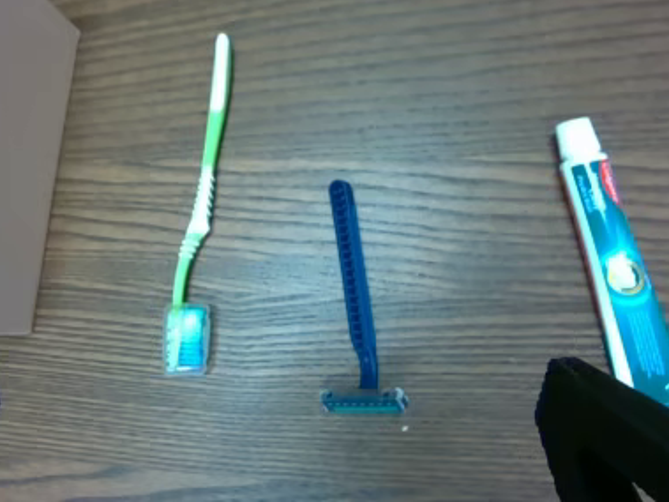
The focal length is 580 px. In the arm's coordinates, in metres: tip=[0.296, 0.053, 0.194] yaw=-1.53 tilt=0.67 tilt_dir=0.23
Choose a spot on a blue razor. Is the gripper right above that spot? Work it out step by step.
Blue razor: pixel (371, 402)
Spot straight below the gripper: (320, 342)
Gap right in the picture ≈ 0.024 m
Gap up in the picture ≈ -0.026 m
Picture right, in the arm's axes = (cos(yaw), sin(yaw)) = (cos(-1.53), sin(-1.53)) = (0.041, -0.999)
Picture up, in the arm's axes = (-sin(yaw), cos(yaw)) = (0.999, 0.041)
Move = gap right × picture right + gap up × picture up = 0.024 × (0.041, -0.999) + (-0.026) × (0.999, 0.041) = (-0.025, -0.025) m
Goal = tip + move = (0.296, 0.053) + (-0.025, -0.025) = (0.271, 0.028) m
Distance to move = √((-0.025)² + (-0.025)²) = 0.035 m
Lined up (within 0.02 m)? 0.035 ≥ 0.02, so no
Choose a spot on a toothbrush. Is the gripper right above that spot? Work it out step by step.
Toothbrush: pixel (186, 315)
Spot straight below the gripper: (320, 342)
Gap right in the picture ≈ -0.068 m
Gap up in the picture ≈ 0.013 m
Picture right, in the arm's axes = (cos(yaw), sin(yaw)) = (cos(-1.53), sin(-1.53)) = (0.041, -0.999)
Picture up, in the arm's axes = (-sin(yaw), cos(yaw)) = (0.999, 0.041)
Move = gap right × picture right + gap up × picture up = -0.068 × (0.041, -0.999) + 0.013 × (0.999, 0.041) = (0.010, 0.068) m
Goal = tip + move = (0.296, 0.053) + (0.010, 0.068) = (0.306, 0.121) m
Distance to move = √(0.010² + 0.068²) = 0.069 m
Lined up (within 0.02 m)? 0.069 ≥ 0.02, so no
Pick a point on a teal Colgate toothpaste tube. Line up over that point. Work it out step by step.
Teal Colgate toothpaste tube: pixel (645, 359)
Spot straight below the gripper: (320, 342)
Gap right in the picture ≈ 0.145 m
Gap up in the picture ≈ -0.006 m
Picture right, in the arm's axes = (cos(yaw), sin(yaw)) = (cos(-1.53), sin(-1.53)) = (0.041, -0.999)
Picture up, in the arm's axes = (-sin(yaw), cos(yaw)) = (0.999, 0.041)
Move = gap right × picture right + gap up × picture up = 0.145 × (0.041, -0.999) + (-0.006) × (0.999, 0.041) = (0.000, -0.145) m
Goal = tip + move = (0.296, 0.053) + (0.000, -0.145) = (0.296, -0.092) m
Distance to move = √(0.000² + (-0.145)²) = 0.145 m
Lined up to begin with (within 0.02 m)? 0.145 ≥ 0.02, so no
